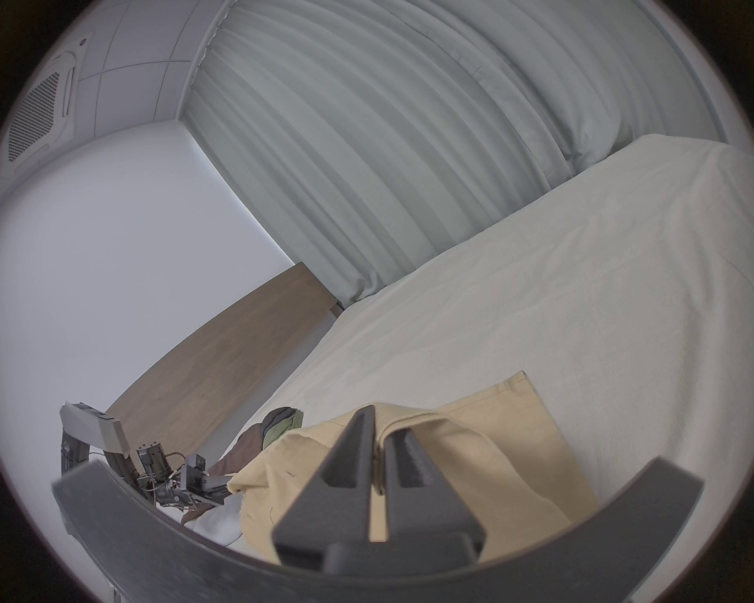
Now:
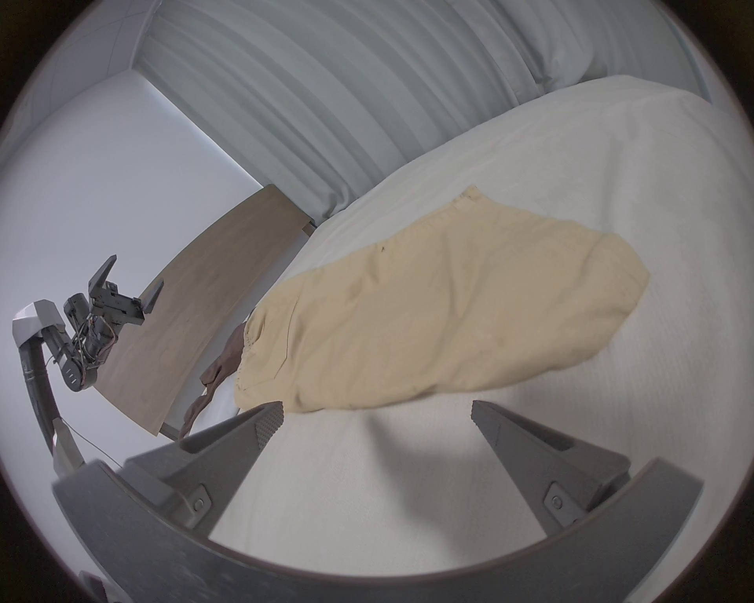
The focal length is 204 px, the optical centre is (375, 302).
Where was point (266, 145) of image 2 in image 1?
[299, 225]
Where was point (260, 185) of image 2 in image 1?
[292, 262]
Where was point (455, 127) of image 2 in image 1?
[486, 218]
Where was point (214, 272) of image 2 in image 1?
[236, 349]
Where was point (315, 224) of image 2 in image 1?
[342, 306]
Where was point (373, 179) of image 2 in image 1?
[402, 268]
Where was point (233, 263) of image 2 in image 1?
[256, 342]
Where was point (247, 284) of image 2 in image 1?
[267, 365]
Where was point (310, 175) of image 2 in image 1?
[339, 259]
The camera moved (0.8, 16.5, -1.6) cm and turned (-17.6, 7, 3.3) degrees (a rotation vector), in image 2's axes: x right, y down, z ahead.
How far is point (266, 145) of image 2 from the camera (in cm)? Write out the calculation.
In image 1: (299, 225)
Lens distortion: too large to triangulate
Estimated depth ≈ 95.6 cm
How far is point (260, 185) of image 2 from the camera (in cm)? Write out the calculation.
In image 1: (292, 262)
Lens distortion: too large to triangulate
Estimated depth ≈ 118.1 cm
